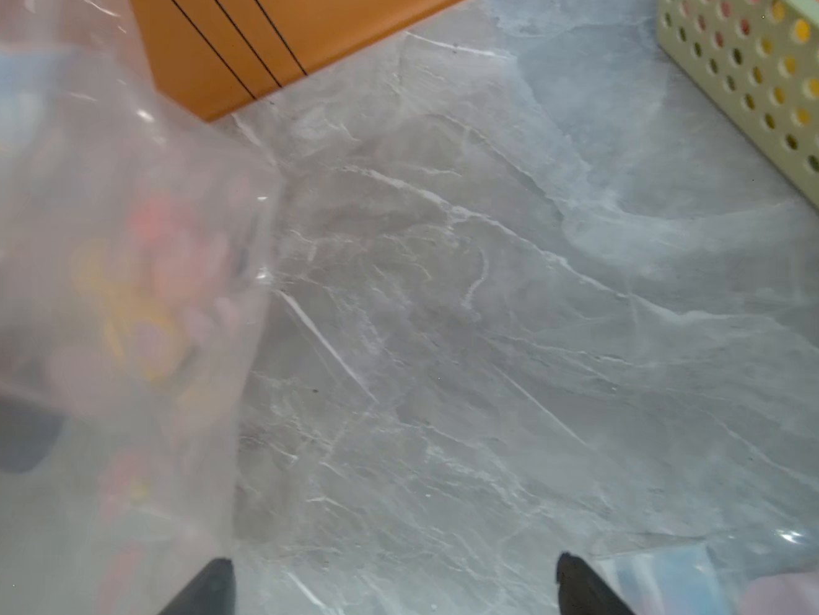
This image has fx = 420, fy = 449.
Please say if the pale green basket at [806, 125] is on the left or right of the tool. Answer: right
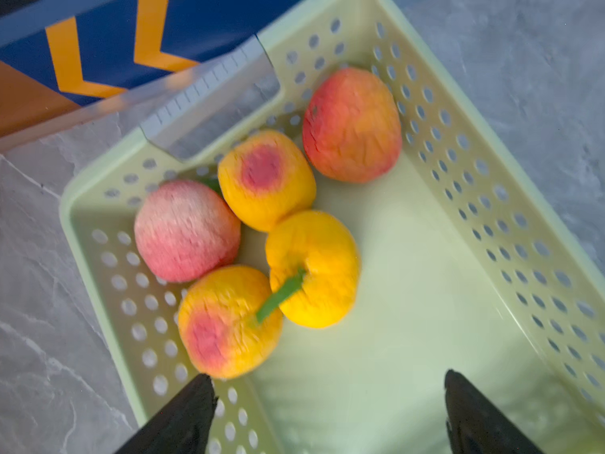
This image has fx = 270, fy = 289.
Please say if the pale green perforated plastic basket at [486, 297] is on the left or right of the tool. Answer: right
